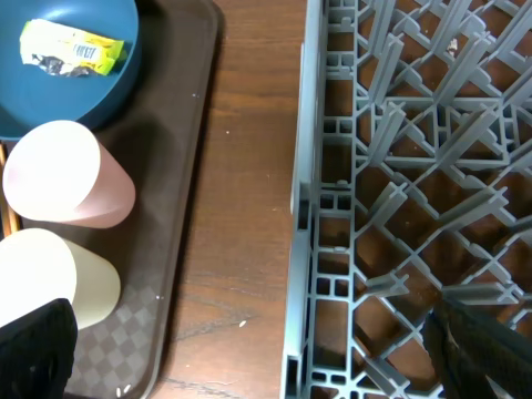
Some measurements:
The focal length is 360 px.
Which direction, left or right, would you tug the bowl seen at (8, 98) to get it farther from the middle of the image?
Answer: left
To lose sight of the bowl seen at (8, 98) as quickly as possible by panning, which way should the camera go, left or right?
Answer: right
